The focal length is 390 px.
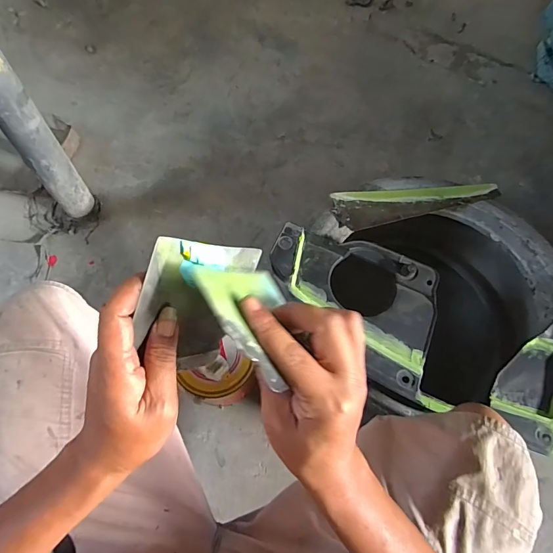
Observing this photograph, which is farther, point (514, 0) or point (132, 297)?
point (514, 0)

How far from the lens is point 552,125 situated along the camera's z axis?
1.228 m

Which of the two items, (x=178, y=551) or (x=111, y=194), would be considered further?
(x=111, y=194)

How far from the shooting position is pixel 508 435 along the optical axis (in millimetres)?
468

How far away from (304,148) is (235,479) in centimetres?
83.9

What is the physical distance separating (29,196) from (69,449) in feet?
2.918

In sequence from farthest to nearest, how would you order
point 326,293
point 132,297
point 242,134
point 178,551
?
point 242,134 > point 326,293 > point 178,551 > point 132,297

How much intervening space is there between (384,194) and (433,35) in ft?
3.038

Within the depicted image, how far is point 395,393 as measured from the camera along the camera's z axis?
24.46 inches

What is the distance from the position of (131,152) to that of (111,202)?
0.163 meters

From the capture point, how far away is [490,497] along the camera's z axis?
1.409 ft

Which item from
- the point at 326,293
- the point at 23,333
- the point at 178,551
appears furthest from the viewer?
the point at 326,293

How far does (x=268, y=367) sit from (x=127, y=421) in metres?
0.109

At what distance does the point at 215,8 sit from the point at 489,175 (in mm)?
1009

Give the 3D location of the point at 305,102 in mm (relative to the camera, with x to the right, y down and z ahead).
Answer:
(86, -511, 1139)

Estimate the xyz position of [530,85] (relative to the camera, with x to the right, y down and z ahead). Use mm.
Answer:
(815, -614, 1242)

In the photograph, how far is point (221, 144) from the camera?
1.076 metres

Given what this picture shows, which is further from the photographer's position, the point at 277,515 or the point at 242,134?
the point at 242,134

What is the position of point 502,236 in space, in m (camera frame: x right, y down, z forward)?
(0.443, -0.079, 0.761)

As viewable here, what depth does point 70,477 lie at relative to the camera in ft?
0.955

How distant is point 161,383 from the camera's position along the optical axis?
0.940 ft

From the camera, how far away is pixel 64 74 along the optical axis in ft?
3.774

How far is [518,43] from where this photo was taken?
1268mm
